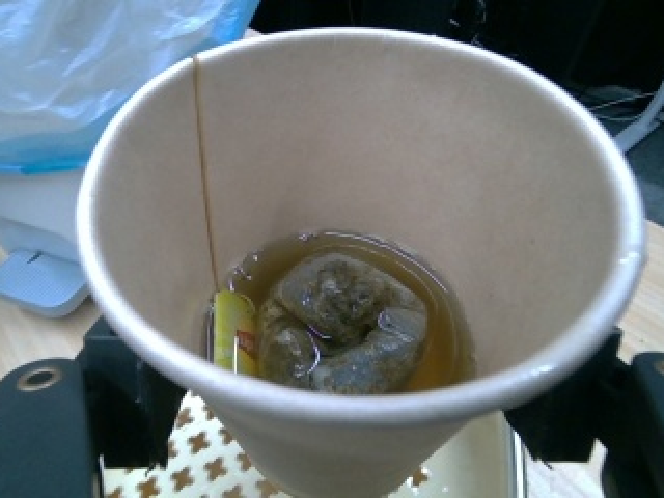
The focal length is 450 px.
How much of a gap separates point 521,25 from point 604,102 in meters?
0.461

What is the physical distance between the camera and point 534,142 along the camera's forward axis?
0.079m

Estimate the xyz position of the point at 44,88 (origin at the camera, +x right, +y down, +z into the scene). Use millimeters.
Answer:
(-121, -68, 179)

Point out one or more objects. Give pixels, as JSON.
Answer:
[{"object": "wet tea bag", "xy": [335, 320]}]

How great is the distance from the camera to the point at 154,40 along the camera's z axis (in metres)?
0.191

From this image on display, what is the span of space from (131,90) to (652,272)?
391 millimetres

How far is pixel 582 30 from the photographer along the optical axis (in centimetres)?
145.6

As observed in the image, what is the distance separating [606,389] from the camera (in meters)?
0.071

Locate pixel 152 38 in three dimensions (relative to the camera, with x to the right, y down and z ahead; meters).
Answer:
(-0.079, -0.092, 0.190)

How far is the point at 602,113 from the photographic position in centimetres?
182.1

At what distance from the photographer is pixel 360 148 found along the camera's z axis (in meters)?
0.106

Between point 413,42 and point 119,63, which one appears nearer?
point 413,42

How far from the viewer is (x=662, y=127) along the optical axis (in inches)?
71.06

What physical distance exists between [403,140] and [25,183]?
221 millimetres

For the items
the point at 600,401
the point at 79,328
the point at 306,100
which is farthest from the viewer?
the point at 79,328

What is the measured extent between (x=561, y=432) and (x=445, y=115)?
6.0cm

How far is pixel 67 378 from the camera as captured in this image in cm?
6.1

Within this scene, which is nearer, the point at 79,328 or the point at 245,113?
the point at 245,113
